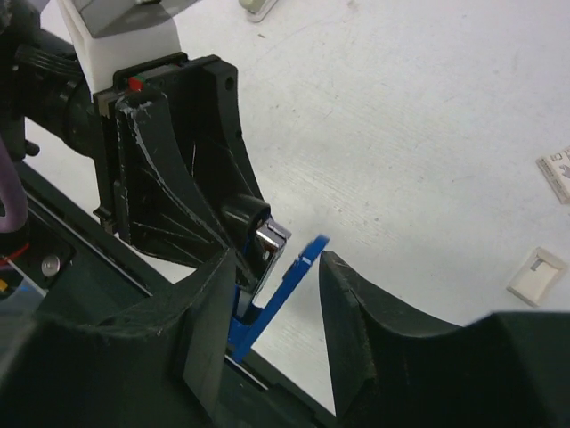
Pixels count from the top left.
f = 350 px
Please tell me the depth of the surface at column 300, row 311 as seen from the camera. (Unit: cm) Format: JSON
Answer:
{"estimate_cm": 40.5}
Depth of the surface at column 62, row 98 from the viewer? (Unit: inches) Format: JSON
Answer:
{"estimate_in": 7.6}
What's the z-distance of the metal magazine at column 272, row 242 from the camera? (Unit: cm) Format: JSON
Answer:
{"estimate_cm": 19.7}
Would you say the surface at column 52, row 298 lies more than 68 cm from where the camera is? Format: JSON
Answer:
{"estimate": false}
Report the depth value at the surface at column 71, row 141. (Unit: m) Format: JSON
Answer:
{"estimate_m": 0.205}
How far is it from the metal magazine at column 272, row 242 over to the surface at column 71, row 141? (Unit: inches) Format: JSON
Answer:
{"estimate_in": 5.2}
